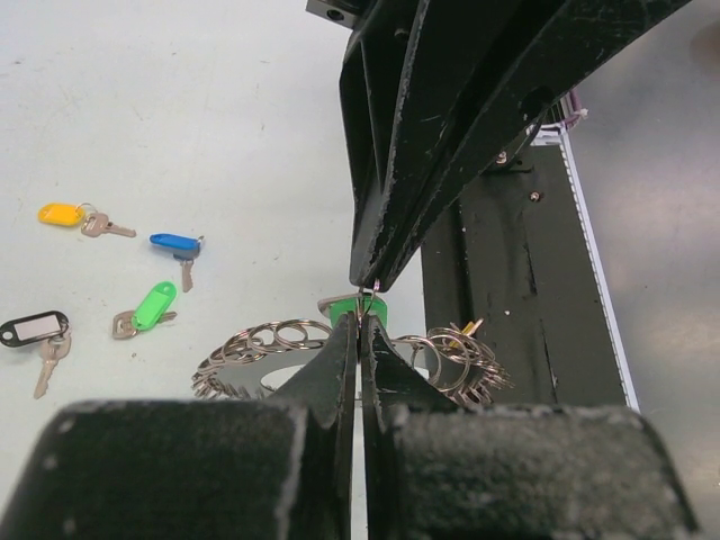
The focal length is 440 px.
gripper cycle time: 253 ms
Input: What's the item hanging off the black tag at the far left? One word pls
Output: Key
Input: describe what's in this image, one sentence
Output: A dark gripper works over a pale surface, with a bunch of metal rings around its tips and several keys with coloured tags lying to the left.
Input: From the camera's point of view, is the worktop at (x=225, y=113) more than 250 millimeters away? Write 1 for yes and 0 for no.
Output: 1
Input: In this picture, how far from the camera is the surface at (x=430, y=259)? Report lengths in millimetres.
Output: 422 millimeters
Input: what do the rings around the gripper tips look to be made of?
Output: Metal wire
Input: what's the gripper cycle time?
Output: 253 ms
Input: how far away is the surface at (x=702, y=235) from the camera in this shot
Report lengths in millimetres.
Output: 430 millimeters
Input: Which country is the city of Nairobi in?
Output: Kenya
